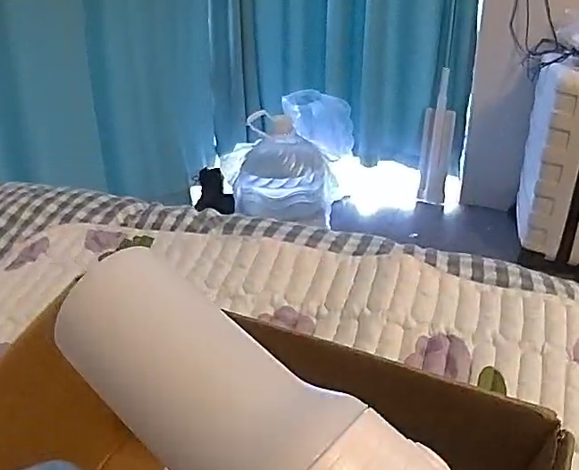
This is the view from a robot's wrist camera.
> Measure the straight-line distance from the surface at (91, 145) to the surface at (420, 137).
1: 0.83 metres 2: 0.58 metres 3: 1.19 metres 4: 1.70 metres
3
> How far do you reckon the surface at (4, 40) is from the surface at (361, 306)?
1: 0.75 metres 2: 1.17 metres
2
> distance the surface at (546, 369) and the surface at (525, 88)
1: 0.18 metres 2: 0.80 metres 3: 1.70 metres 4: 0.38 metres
3
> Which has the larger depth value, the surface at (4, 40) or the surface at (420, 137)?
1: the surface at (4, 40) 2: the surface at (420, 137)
2
